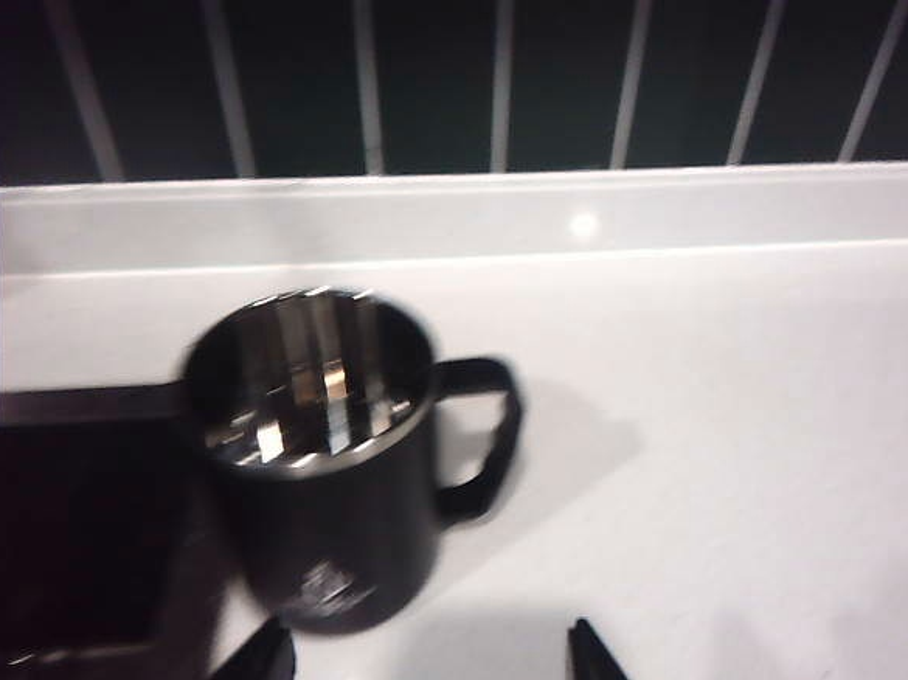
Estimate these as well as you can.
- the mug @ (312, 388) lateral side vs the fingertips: left
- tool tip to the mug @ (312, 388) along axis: 172 millimetres
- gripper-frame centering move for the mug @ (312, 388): left 69 millimetres, down 72 millimetres
